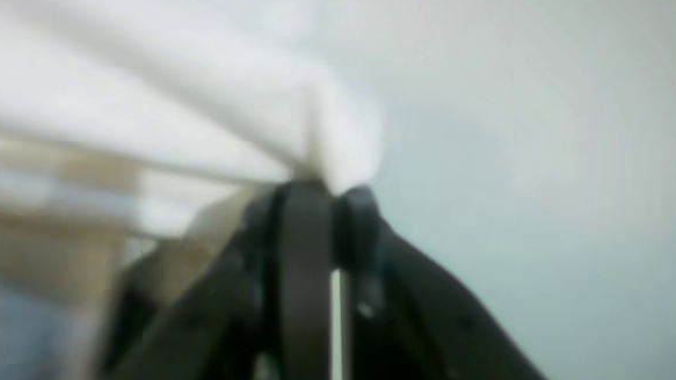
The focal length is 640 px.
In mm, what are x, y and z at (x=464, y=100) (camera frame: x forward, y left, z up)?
(170, -34, 23)

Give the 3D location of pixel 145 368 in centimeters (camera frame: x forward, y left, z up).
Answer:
(7.4, 2.3, -2.1)

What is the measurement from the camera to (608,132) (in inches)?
7.30

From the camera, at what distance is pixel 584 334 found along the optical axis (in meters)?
0.193

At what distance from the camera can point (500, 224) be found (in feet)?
0.590

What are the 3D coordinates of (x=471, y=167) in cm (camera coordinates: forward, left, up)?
(17.4, -3.7, 0.6)

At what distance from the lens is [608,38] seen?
18.0 cm

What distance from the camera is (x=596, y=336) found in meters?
0.194

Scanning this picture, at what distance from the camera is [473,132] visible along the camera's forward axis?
0.566 feet

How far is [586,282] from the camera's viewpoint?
0.191 meters

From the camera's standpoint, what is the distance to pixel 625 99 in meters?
0.185

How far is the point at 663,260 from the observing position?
197mm
